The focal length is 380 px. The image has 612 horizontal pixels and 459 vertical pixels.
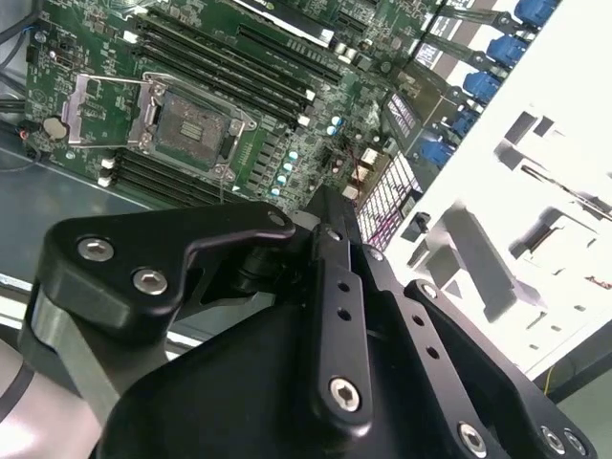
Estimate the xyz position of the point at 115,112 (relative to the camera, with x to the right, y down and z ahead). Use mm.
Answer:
(-169, -102, 336)

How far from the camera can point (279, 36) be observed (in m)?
0.298

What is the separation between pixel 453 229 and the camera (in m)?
0.395

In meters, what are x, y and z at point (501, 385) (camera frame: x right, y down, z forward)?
(0.048, 0.039, 0.091)

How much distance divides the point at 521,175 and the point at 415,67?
167mm

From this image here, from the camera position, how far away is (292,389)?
70 millimetres

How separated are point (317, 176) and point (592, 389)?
80.75 inches

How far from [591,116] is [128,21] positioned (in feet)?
1.306

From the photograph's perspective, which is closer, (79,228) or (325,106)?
(79,228)

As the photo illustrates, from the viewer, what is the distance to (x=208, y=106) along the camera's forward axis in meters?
0.328

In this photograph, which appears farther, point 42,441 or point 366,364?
point 42,441

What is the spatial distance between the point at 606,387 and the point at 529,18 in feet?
6.952

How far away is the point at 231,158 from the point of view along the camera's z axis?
35.3 cm

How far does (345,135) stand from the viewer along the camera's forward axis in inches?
13.37

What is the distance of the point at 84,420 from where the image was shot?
1.302 ft

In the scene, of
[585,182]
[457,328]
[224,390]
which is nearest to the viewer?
[224,390]

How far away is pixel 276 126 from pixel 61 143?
8.07 inches

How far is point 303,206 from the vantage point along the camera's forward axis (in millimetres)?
381

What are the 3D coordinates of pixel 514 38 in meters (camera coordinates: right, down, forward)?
(0.105, -0.094, 0.187)

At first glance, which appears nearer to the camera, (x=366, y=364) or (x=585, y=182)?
(x=366, y=364)

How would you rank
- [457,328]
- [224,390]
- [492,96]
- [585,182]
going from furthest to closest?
1. [585,182]
2. [492,96]
3. [457,328]
4. [224,390]

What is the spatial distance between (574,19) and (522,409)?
0.523 feet

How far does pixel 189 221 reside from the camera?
9.4cm
